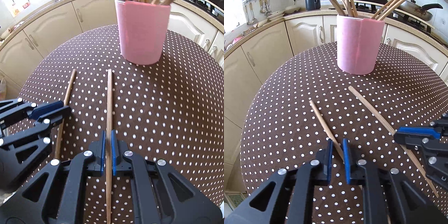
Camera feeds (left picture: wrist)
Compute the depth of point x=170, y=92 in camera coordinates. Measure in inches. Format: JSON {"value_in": 6.3}
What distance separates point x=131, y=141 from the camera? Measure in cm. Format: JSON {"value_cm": 14.2}
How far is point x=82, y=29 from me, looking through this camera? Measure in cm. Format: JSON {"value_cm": 67.4}
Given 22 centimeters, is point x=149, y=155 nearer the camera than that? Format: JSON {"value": true}
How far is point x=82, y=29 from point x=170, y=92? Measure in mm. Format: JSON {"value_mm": 907}
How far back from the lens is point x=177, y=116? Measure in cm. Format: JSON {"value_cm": 14.6}
